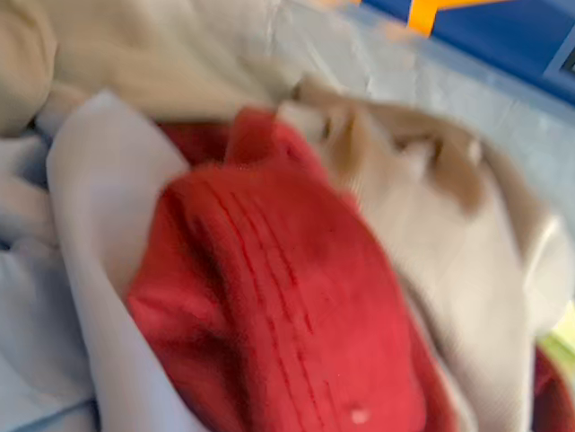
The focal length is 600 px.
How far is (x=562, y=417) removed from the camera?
24.9 cm

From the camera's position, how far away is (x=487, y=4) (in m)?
0.554

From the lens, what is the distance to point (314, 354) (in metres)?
0.104

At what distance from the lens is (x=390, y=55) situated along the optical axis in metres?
0.497

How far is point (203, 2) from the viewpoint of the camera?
379 mm

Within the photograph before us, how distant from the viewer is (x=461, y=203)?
0.189 metres

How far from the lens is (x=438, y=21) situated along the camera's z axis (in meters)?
0.566

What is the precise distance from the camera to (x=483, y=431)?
0.182 m

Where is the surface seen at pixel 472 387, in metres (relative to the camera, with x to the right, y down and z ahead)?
(0.048, 0.044, 0.179)

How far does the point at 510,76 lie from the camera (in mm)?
660
